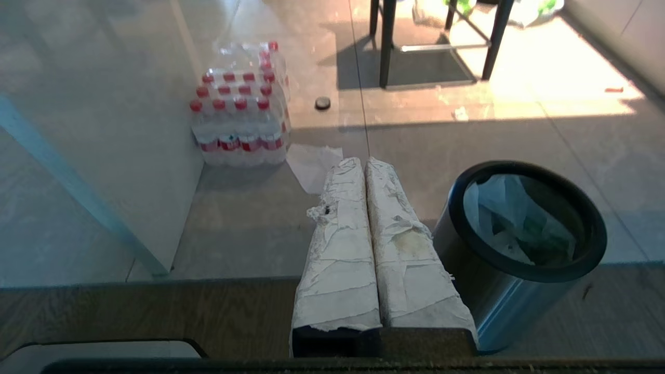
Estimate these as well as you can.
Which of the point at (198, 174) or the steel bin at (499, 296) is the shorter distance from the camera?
steel bin at (499, 296)
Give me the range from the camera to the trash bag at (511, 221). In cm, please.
59.3
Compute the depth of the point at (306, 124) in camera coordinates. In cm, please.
115.3
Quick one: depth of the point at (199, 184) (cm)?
99.3
